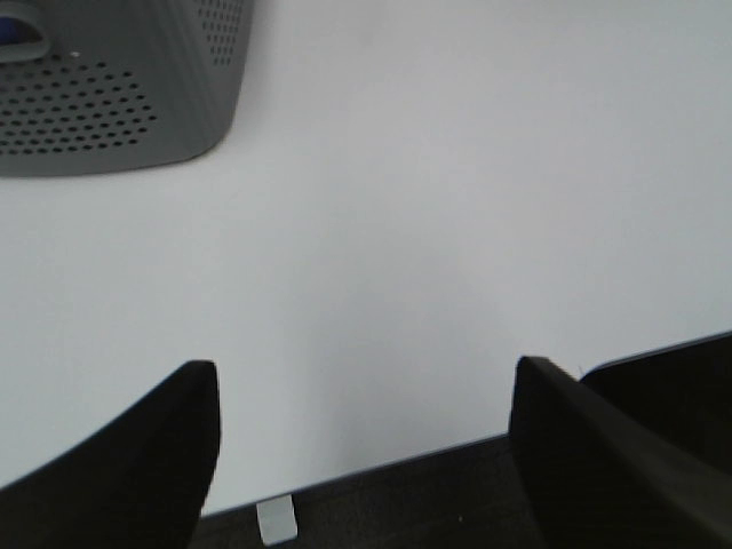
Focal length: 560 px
(1) camera to the basket at 114,90 distance pls
Solution: Approx. 34.8 centimeters
(2) Less than 20 centimeters between the lens and the surface at 646,478?
Solution: Yes
(3) Can you tell how far the surface at 547,447 is from the camera?
Solution: Approx. 10.2 centimeters
(4) Which is the more distant of the surface at 239,397 and the surface at 598,412?
Solution: The surface at 239,397
(5) For this image, is the surface at 582,254 less than 15 centimeters away from the camera?
Solution: No
(6) What's the z-distance of the surface at 328,297 from the camera?
Solution: Approx. 37.6 centimeters
(7) What's the depth of the surface at 124,295 in this frame?
Solution: Approx. 38.3 centimeters
